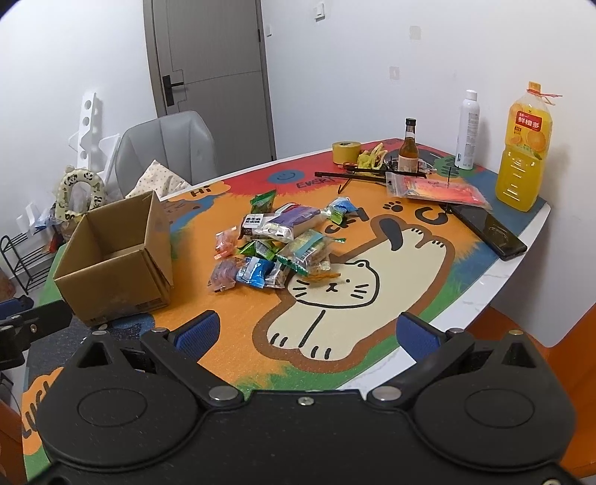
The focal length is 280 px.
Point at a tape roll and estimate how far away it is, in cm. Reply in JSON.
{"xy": [344, 152], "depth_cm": 70.7}
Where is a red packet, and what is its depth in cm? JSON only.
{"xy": [436, 188], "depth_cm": 54.2}
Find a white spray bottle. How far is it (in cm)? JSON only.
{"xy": [467, 131], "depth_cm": 62.7}
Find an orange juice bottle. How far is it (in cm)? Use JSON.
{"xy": [523, 149], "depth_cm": 43.0}
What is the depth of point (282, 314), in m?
0.334
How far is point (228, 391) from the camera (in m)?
0.057
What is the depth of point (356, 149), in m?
0.703
